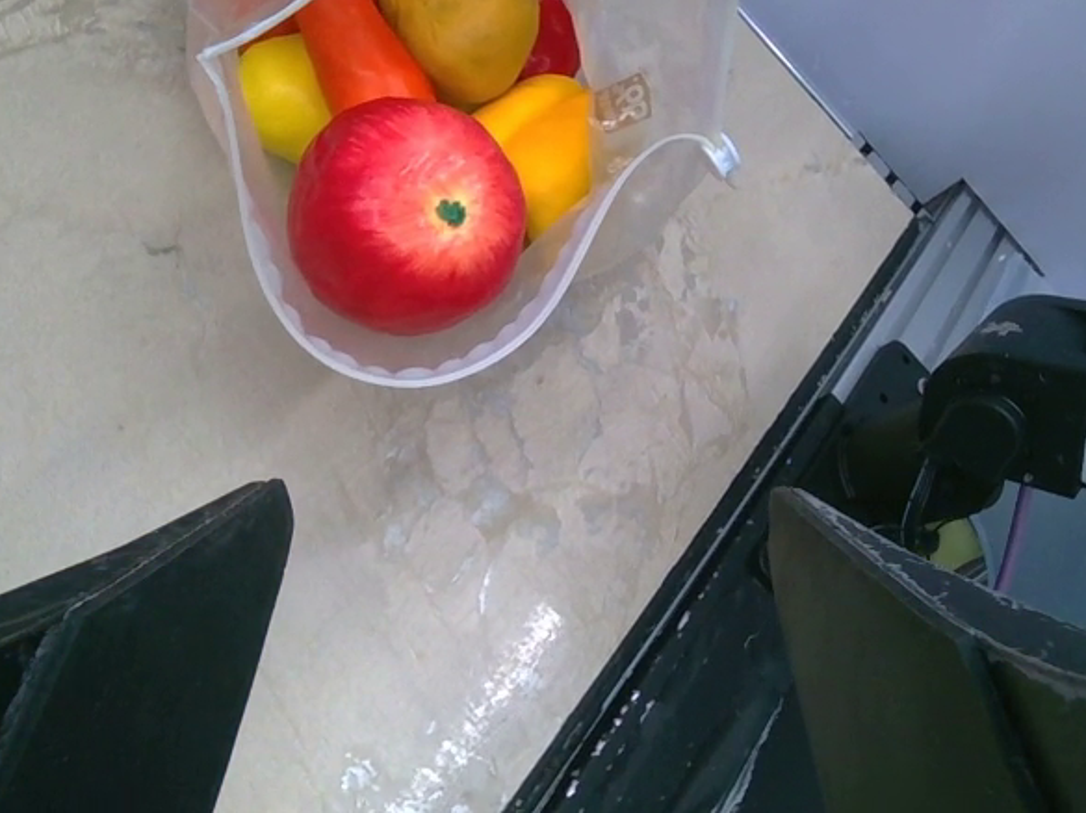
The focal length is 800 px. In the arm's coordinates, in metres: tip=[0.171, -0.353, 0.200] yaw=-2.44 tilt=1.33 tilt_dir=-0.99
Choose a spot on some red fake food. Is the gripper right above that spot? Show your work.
Red fake food: at (557, 52)
Going straight down, the gripper lands at: (324, 639)
Offset right in the picture: about 0.047 m
Offset up in the picture: about 0.230 m
Picture right, in the arm's axes = (cos(yaw), sin(yaw)) = (cos(-2.44), sin(-2.44)) = (-0.764, -0.645)
Picture up, in the arm's axes = (-sin(yaw), cos(yaw)) = (0.645, -0.764)
Move = offset right * picture right + offset up * picture up = 0.047 * (-0.764, -0.645) + 0.230 * (0.645, -0.764) = (0.112, -0.206) m
Target = tip + move = (0.171, -0.353) + (0.112, -0.206) = (0.283, -0.559) m
Length of the move = sqrt(0.112^2 + (-0.206)^2) = 0.234 m
Lined up (within 0.02 m)? 0.234 >= 0.02, so no
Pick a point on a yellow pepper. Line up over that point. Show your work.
Yellow pepper: at (535, 117)
Going straight down, the gripper lands at: (324, 639)
Offset right in the picture: about 0.040 m
Offset up in the picture: about 0.193 m
Picture right, in the arm's axes = (cos(yaw), sin(yaw)) = (cos(-2.44), sin(-2.44)) = (-0.764, -0.645)
Picture up, in the arm's axes = (-sin(yaw), cos(yaw)) = (0.645, -0.764)
Move = offset right * picture right + offset up * picture up = 0.040 * (-0.764, -0.645) + 0.193 * (0.645, -0.764) = (0.094, -0.173) m
Target = tip + move = (0.171, -0.353) + (0.094, -0.173) = (0.265, -0.526) m
Length of the move = sqrt(0.094^2 + (-0.173)^2) = 0.197 m
Already lined up (within 0.02 m)? 0.197 >= 0.02, so no
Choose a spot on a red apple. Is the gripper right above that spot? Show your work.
Red apple: at (405, 205)
Going straight down, the gripper lands at: (324, 639)
Offset right in the picture: about -0.015 m (as if seen from straight overhead; perspective puts the point's pixel right of the landing spot)
Offset up in the picture: about 0.107 m
Picture right, in the arm's axes = (cos(yaw), sin(yaw)) = (cos(-2.44), sin(-2.44)) = (-0.764, -0.645)
Picture up, in the arm's axes = (-sin(yaw), cos(yaw)) = (0.645, -0.764)
Move = offset right * picture right + offset up * picture up = -0.015 * (-0.764, -0.645) + 0.107 * (0.645, -0.764) = (0.080, -0.072) m
Target = tip + move = (0.171, -0.353) + (0.080, -0.072) = (0.251, -0.425) m
Length of the move = sqrt(0.080^2 + (-0.072)^2) = 0.108 m
Lined up (within 0.02 m)? 0.108 >= 0.02, so no
